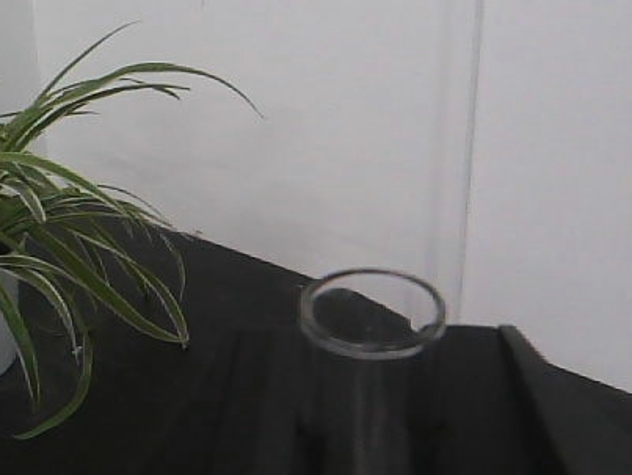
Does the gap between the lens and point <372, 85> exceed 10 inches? Yes
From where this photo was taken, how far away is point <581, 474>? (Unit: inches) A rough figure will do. 3
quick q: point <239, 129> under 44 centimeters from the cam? No
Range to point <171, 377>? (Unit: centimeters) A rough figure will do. 78
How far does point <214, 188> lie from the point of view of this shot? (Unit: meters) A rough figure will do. 1.04
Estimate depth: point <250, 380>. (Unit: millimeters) 104
